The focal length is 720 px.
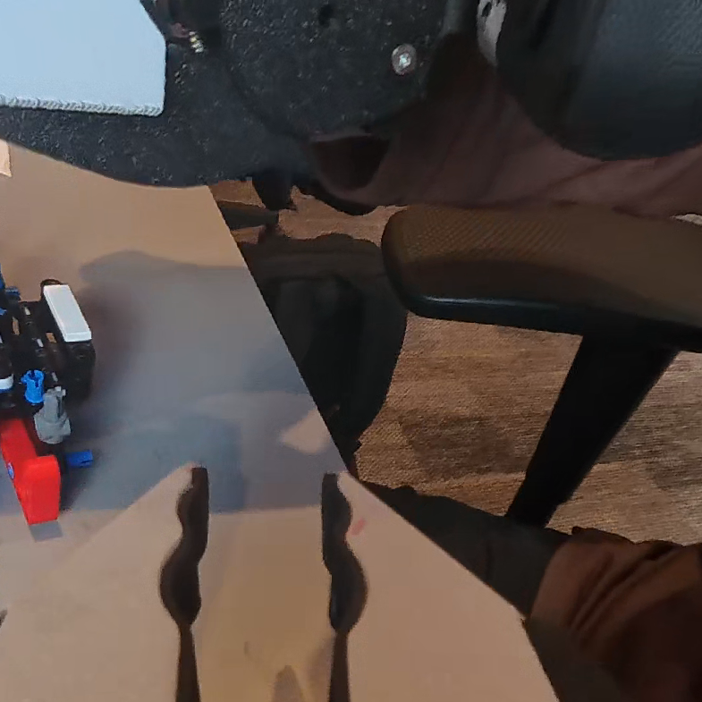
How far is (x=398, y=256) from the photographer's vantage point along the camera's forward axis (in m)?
0.36

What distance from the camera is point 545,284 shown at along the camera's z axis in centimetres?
37.3

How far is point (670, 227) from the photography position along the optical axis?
0.46 m

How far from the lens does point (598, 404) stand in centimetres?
45.1

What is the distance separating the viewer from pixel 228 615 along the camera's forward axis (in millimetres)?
187

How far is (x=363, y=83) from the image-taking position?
171 mm
